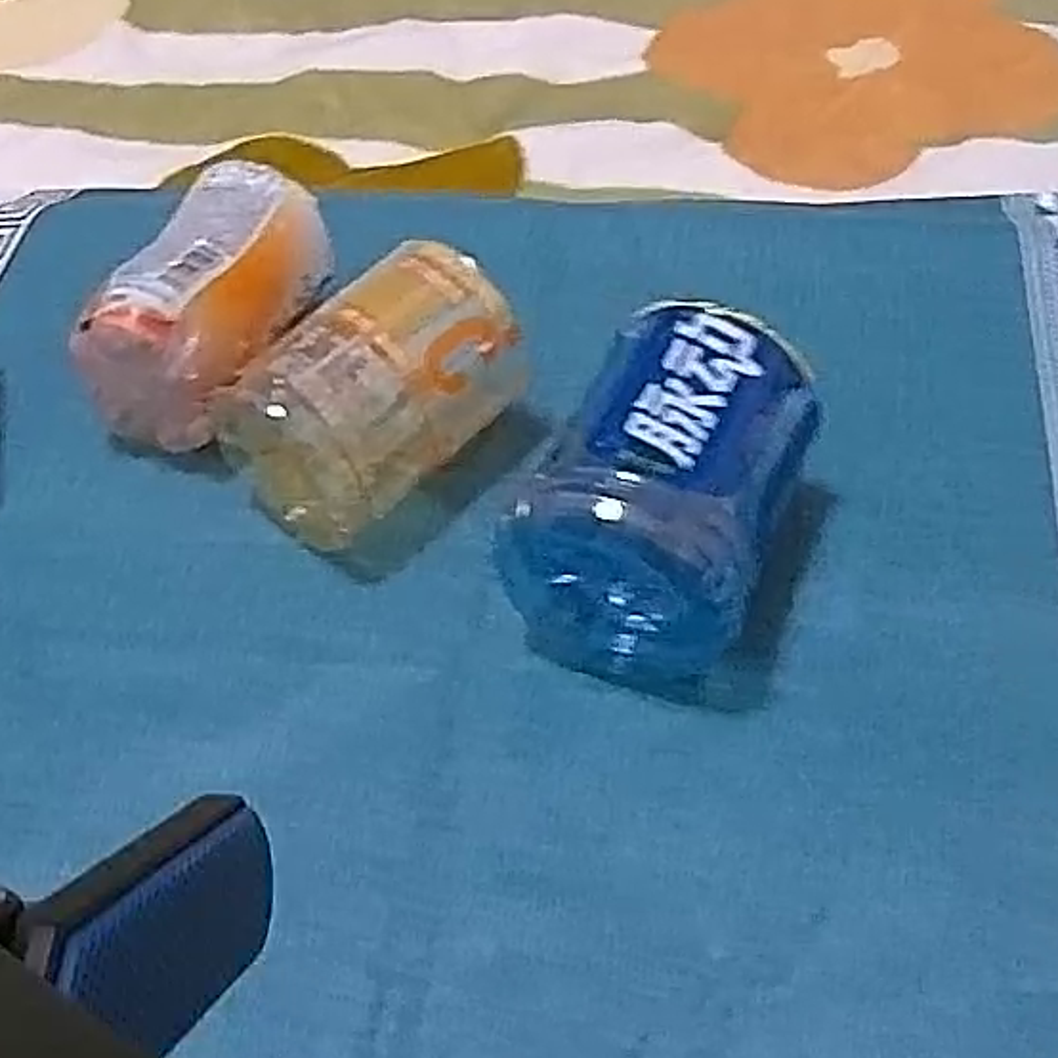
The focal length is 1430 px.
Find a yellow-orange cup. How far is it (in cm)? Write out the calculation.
Pixel: (380, 400)
Opposite edges: (260, 505), (493, 284)
Span in the image = √((493 - 260)² + (505 - 284)²) = 321 px
Real span ≈ 9.3 cm
Depth = focal length · real span / span in the image = 1430 · 9.3 / 321 = 41.4 cm
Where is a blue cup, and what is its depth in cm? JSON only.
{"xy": [667, 495], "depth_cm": 33.7}
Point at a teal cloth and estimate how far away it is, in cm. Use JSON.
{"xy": [887, 677], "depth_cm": 37.0}
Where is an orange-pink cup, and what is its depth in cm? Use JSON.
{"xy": [209, 314], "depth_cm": 40.4}
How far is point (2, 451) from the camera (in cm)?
43.3
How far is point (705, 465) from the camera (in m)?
0.346
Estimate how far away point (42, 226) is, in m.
0.518
